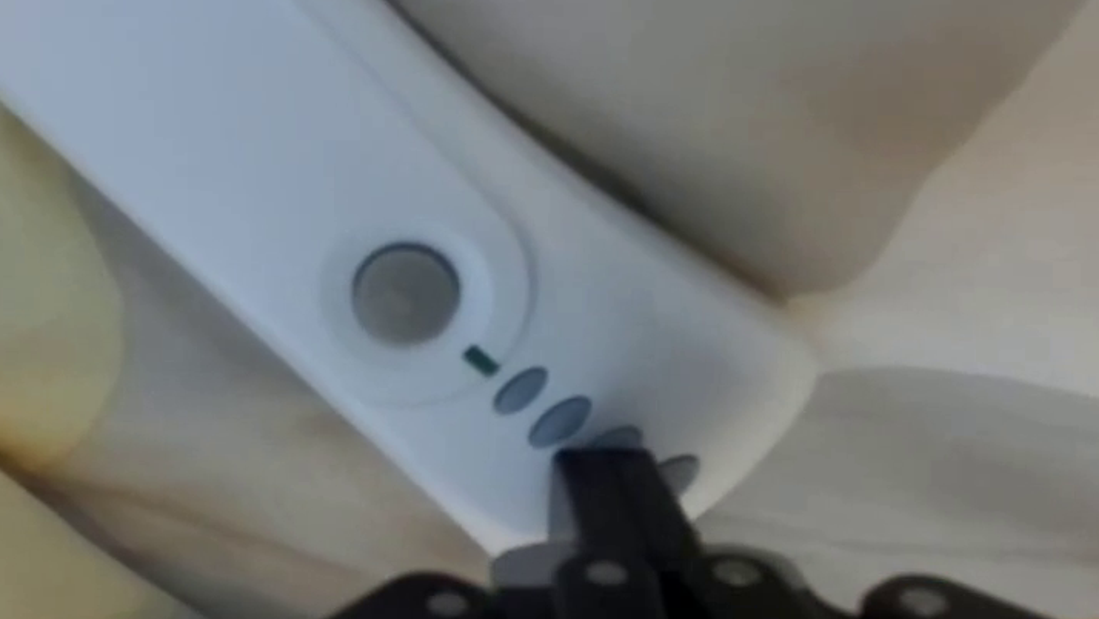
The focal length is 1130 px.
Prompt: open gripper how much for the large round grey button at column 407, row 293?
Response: 0.6 inches.

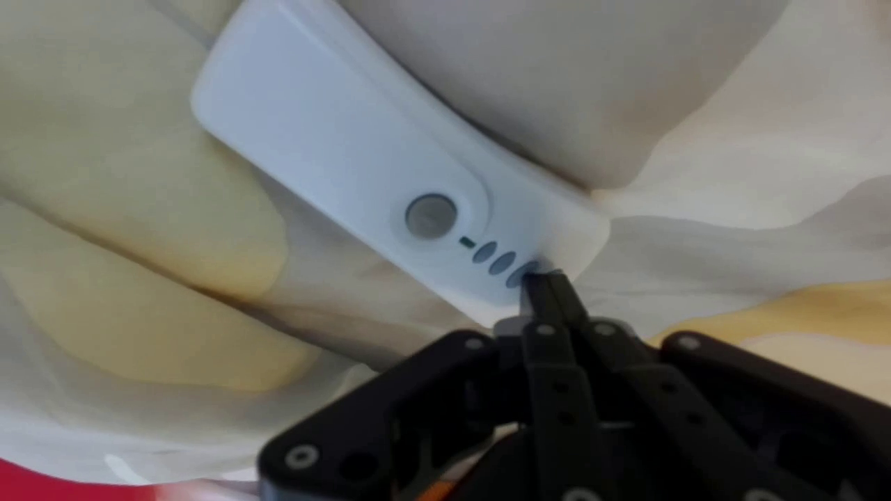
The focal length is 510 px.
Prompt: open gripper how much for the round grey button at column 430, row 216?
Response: 0.6 inches.

